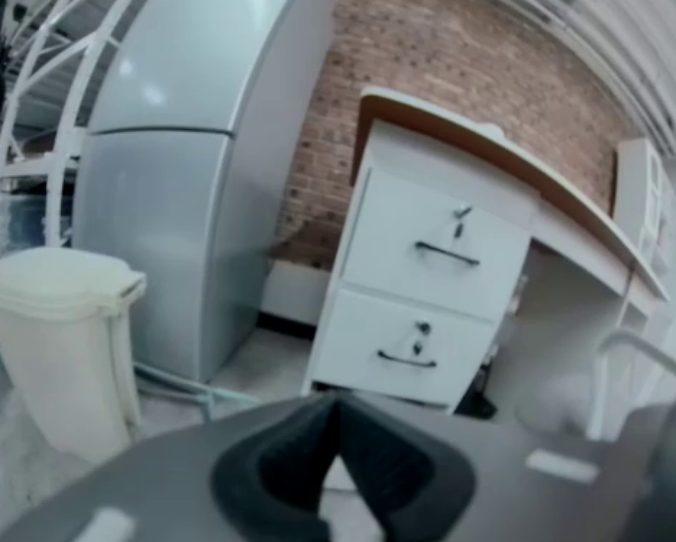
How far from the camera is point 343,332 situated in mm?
346

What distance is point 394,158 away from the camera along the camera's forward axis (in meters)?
0.302

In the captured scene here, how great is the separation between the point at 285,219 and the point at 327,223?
0.633ft

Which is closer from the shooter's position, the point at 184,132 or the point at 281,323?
the point at 184,132

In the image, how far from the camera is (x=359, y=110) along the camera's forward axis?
0.935 ft

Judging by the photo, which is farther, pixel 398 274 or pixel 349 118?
pixel 349 118

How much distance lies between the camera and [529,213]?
31.0cm

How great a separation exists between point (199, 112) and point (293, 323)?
873mm

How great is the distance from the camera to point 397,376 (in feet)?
1.179

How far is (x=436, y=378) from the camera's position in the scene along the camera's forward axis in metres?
0.361

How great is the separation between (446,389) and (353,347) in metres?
0.212

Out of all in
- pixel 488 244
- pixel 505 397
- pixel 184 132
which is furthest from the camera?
pixel 505 397

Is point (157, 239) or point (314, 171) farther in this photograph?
point (314, 171)

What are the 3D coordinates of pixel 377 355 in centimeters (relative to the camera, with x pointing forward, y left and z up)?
(35.3, -6.7, -14.4)

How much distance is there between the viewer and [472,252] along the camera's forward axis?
321 millimetres

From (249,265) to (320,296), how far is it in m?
0.383

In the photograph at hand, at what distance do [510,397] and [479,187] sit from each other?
913mm

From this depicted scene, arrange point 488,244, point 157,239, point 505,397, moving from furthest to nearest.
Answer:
1. point 505,397
2. point 157,239
3. point 488,244

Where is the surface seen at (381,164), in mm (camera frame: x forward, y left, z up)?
(305, -64, 157)

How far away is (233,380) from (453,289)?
2.229ft

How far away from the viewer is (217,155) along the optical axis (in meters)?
0.371

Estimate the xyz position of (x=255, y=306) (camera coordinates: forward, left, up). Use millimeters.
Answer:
(904, 359, -152)

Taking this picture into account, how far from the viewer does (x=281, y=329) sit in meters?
1.002
